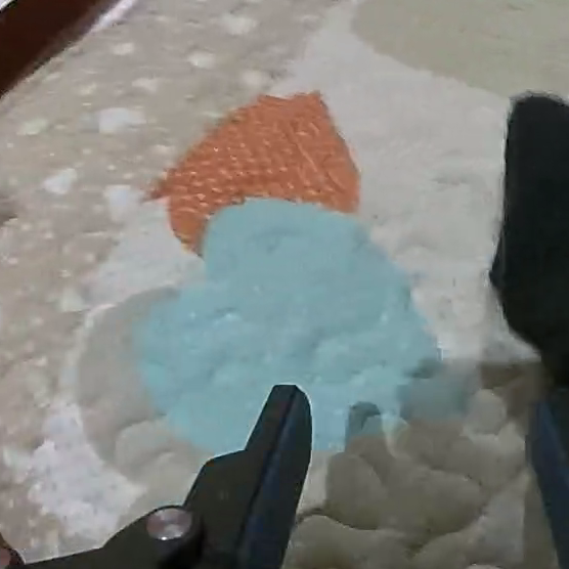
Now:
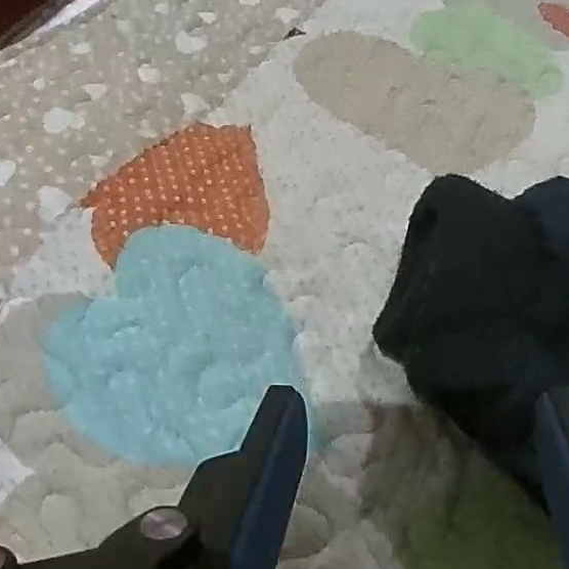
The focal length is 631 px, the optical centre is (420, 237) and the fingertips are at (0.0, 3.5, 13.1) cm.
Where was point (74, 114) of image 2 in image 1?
[130, 110]
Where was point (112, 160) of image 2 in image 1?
[179, 146]
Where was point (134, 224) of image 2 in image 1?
[214, 206]
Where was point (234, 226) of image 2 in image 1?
[323, 190]
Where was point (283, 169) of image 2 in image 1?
[363, 125]
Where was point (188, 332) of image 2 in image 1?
[292, 309]
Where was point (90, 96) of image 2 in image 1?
[144, 91]
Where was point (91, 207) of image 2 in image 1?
[165, 197]
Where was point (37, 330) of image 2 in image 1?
[126, 335]
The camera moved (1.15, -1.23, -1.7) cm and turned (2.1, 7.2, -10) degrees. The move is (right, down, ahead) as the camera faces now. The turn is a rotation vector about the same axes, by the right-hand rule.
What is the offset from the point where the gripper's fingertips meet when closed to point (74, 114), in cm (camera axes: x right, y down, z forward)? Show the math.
In image 1: (130, 110)
Lens distortion: large, but it mostly cancels out here
With the camera's turn undone = (130, 110) rotated by (-2.1, -7.2, 10) degrees = (58, 68)
Disparity in y = 68 - 114 = -46 px
Pixels from centre = 68 - 237 = -169 px
Depth = (focal length * move down - pixels from centre * move ahead) / disparity = (631 * (-1.23) - (-169) * (-1.7)) / (-46) = (-776.13 - 287.3) / (-46) = -1063.43 / (-46) = 23.1 cm
Right of the camera: about -14.5 cm
Down from the camera: about -5.1 cm
From the fingertips = (right, down, depth) - fingertips = (-14.5, -5.1, 23.1) - (0.0, 3.5, 13.1) = (-14.5, -8.6, 10.0) cm
Between the fingers? no
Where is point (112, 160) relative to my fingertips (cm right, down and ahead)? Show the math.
In image 1: (179, 146)
Lens distortion: large, but it mostly cancels out here
With the camera's turn undone = (179, 146) rotated by (-2.1, -7.2, 10) degrees = (104, 115)
Disparity in y = 115 - 160 = -45 px
Pixels from centre = 115 - 237 = -122 px
Depth = (focal length * move down - pixels from centre * move ahead) / disparity = (631 * (-1.23) - (-122) * (-1.7)) / (-45) = (-776.13 - 207.4) / (-45) = -983.53 / (-45) = 21.9 cm
Right of the camera: about -11.8 cm
Down from the camera: about -2.9 cm
From the fingertips = (right, down, depth) - fingertips = (-11.8, -2.9, 21.9) - (0.0, 3.5, 13.1) = (-11.8, -6.4, 8.8) cm
Between the fingers? no
